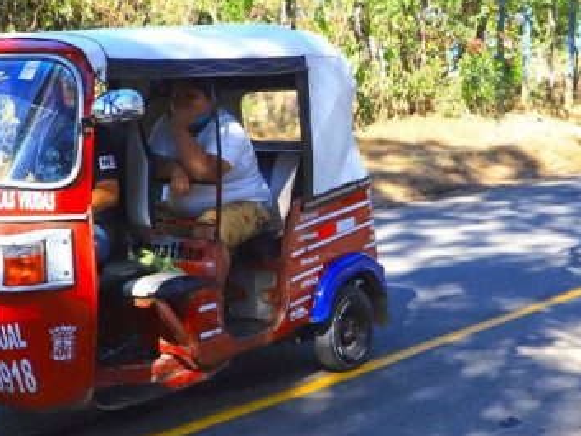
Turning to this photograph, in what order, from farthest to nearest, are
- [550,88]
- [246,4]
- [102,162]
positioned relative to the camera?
[550,88], [246,4], [102,162]

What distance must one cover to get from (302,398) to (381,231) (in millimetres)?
5409

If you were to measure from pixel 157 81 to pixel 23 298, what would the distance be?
167 centimetres

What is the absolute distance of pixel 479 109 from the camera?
63.8 ft

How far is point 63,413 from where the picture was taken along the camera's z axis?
19.7 feet

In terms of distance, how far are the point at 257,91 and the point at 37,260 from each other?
97.0 inches

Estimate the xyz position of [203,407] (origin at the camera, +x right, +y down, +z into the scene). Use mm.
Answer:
(-481, 1060, 6094)

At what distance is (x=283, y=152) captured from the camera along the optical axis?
6812 mm

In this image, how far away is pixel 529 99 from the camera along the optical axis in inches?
812

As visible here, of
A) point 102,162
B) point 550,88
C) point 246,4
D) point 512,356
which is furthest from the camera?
point 550,88

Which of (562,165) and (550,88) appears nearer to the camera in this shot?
(562,165)

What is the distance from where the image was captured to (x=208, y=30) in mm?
6103

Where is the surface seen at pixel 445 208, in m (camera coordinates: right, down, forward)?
(1.90, -0.12, 13.02)

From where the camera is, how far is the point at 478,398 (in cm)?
603

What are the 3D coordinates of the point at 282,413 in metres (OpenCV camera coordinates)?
(-0.04, 1.08, 5.94)

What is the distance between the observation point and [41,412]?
17.1ft

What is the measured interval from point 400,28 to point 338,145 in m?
12.3

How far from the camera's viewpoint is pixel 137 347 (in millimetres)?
5677

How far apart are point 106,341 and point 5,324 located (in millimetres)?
813

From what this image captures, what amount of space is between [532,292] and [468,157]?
8.43 m

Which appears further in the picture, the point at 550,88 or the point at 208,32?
the point at 550,88

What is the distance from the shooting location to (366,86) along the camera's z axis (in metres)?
18.0

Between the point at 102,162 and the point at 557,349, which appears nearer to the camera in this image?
the point at 102,162
